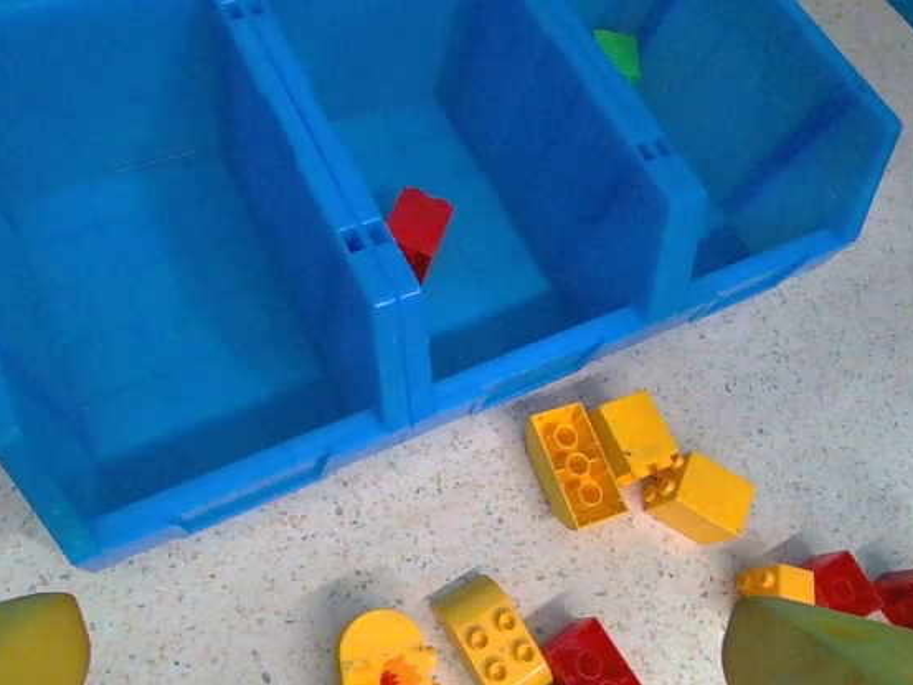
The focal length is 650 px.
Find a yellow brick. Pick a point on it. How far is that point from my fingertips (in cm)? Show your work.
Where the fingertips would meet: at (401, 631), depth ≈ 9.3 cm
Yellow brick: at (479, 618), depth ≈ 30.5 cm
Forward = object depth − fingertip depth = 30.5 − 9.3 = 21.2 cm
Right of the fingertips ≈ 4.0 cm
Down from the fingertips ≈ 7.2 cm
Straight-line distance = √(forward² + right² + down²) = √(21.2² + 4.0² + 7.2²) = 22.7 cm
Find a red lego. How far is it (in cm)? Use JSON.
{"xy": [585, 661], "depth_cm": 30.6}
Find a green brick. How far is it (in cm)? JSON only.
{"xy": [626, 42], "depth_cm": 44.3}
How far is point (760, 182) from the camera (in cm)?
41.4
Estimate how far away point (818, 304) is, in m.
0.43
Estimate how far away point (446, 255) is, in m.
0.40
